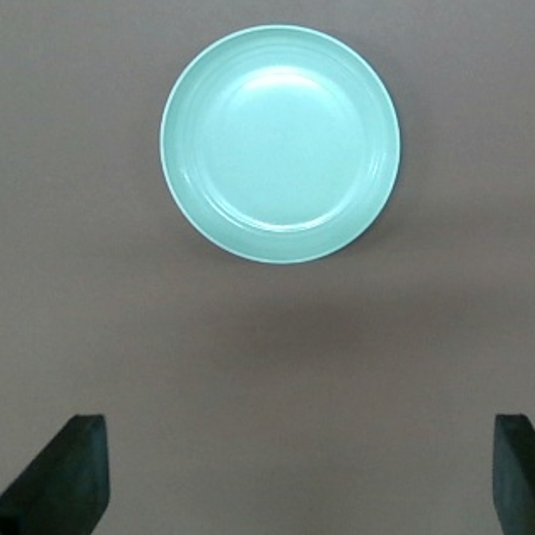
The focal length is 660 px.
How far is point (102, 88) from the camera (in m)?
0.557
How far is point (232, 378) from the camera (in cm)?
59.5
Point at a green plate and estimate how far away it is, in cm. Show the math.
Location: (280, 124)
Edge pixels: (195, 59), (364, 228)
Span in pixels = √((364 - 195)² + (228 - 59)²) = 239 px
Actual span ≈ 19.6 cm
Distance from the camera = focal length · actual span / span in pixels = 660 · 19.6 / 239 = 54.1 cm
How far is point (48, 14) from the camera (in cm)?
54.8
